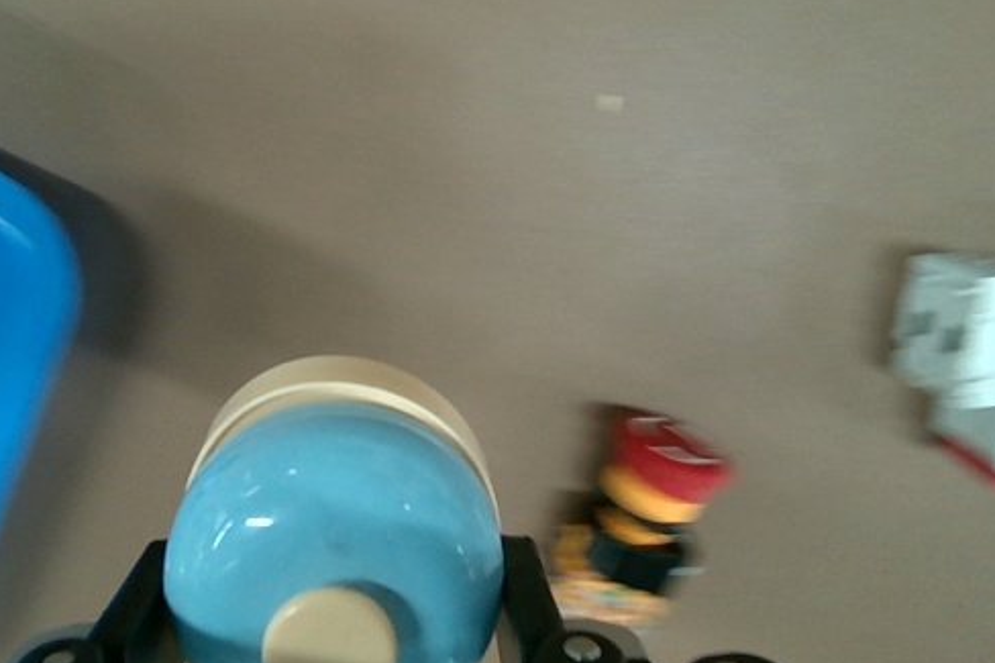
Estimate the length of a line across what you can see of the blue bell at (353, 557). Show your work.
Real size ~ 5.5 cm
Edge pixels: (185, 501), (498, 606)
Size in pixels = sqrt((498 - 185)**2 + (606 - 501)**2) = 330 px
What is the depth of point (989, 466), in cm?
26.0
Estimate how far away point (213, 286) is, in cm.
27.7
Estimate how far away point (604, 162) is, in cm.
26.3
